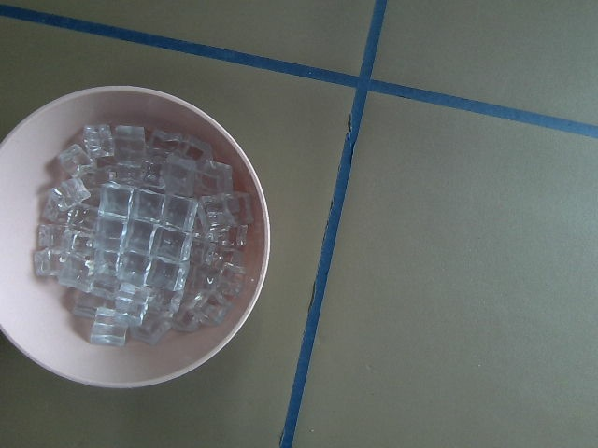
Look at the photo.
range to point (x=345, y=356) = 38.1 centimeters
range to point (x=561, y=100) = 37.8 centimeters
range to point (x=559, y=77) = 37.8 centimeters
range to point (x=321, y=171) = 38.0 centimeters
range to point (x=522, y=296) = 38.0 centimeters
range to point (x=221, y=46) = 38.1 centimeters
